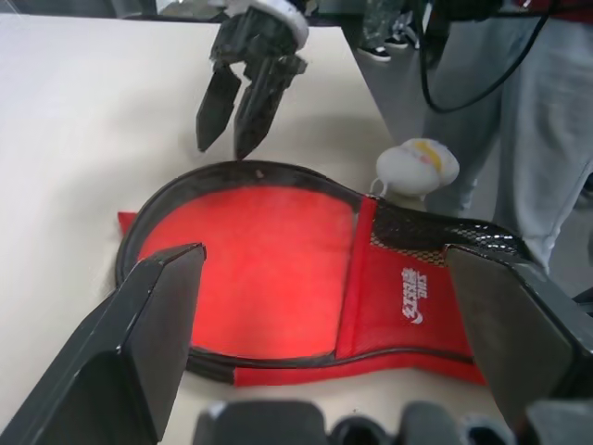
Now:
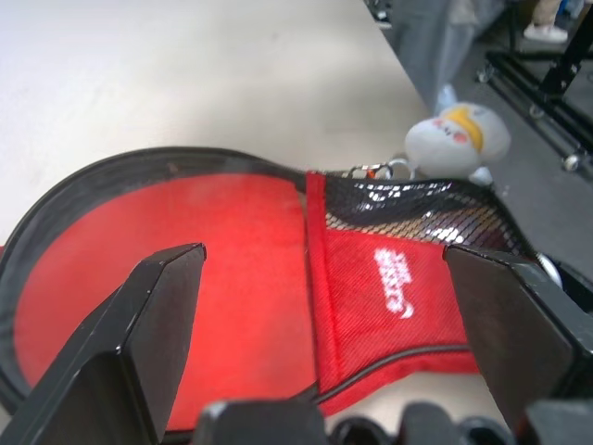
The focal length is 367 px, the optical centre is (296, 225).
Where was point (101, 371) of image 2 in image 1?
on the gripper
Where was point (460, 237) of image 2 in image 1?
hidden
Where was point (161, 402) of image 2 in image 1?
on the gripper
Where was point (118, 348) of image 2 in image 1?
on the gripper
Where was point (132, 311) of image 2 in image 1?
on the gripper
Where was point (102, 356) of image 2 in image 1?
on the gripper
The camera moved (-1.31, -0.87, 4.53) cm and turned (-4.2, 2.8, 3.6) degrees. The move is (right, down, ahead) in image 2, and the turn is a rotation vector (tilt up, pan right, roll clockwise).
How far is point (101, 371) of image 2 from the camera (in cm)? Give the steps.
Same point in image 1: it moves with the camera, so can't triangulate
Depth by eye ≈ 5.8 cm
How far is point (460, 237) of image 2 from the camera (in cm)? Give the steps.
Same point in image 1: hidden, so can't triangulate
Depth by eye ≈ 20.6 cm
